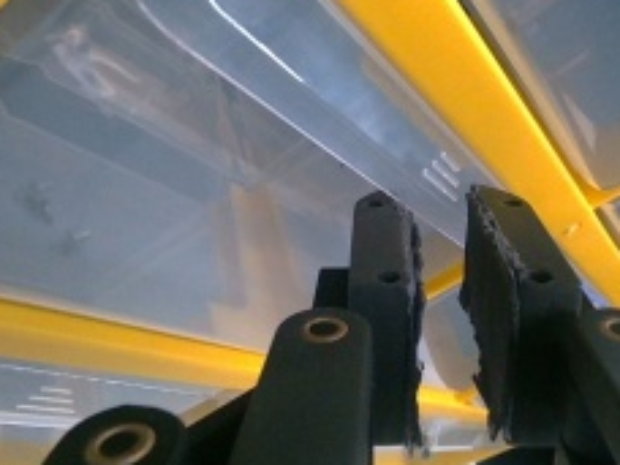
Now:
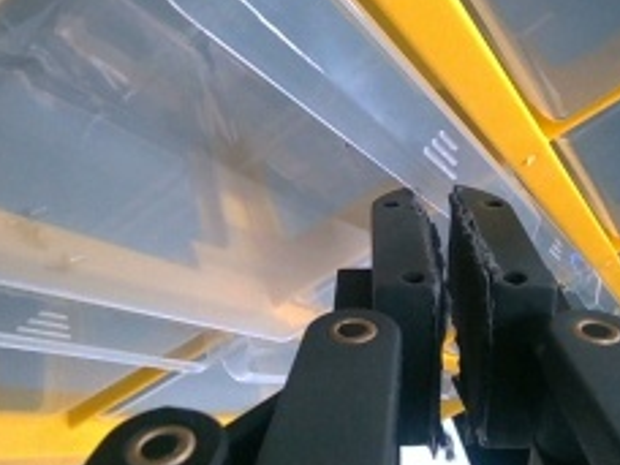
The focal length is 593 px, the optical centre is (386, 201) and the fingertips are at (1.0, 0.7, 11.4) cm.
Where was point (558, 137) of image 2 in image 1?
[603, 204]
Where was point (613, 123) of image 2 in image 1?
out of view
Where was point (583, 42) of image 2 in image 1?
out of view
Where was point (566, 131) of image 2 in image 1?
[612, 199]
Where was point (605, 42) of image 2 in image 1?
out of view
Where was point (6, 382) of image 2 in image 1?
[12, 438]
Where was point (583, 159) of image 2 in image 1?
out of view
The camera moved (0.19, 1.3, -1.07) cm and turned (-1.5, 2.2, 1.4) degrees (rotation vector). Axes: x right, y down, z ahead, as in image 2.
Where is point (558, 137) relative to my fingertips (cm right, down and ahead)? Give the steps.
Match in image 1: (603, 204)
Lens distortion: small
Without the rotation = (603, 204) rotated by (1.5, -2.2, -1.4) degrees = (577, 184)
Shift in y = 184 - 137 = 47 px
Pixels from centre = 184 - 201 = -17 px
Depth = (focal length * move down - pixels from centre * move ahead) / shift = (593 * 1.3 - (-17) * (-1.07)) / 47 = (770.9 - 18.19) / 47 = 752.71 / 47 = 16.0 cm
Right of the camera = (x - centre x) * depth / focal length = (558 - 386) * 16.0 / 593 = 4.6 cm
Down from the camera = (y - centre y) * depth / focal length = (137 - 201) * 16.0 / 593 = -1.7 cm
From the fingertips = (right, down, depth) - fingertips = (4.6, -1.7, 16.0) - (1.0, 0.7, 11.4) = (3.6, -2.4, 4.6) cm
Between the fingers? no
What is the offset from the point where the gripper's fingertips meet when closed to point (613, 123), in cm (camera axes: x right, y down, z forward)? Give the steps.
Match in image 1: out of view, so can't triangulate
Depth by eye ~ 16.8 cm
Right of the camera = (x - centre x) * depth / focal length = (613 - 386) * 16.8 / 593 = 6.4 cm
Down from the camera = (y - centre y) * depth / focal length = (123 - 201) * 16.8 / 593 = -2.2 cm
From the fingertips = (right, down, depth) - fingertips = (6.4, -2.2, 16.8) - (1.0, 0.7, 11.4) = (5.4, -2.9, 5.4) cm
Between the fingers? no
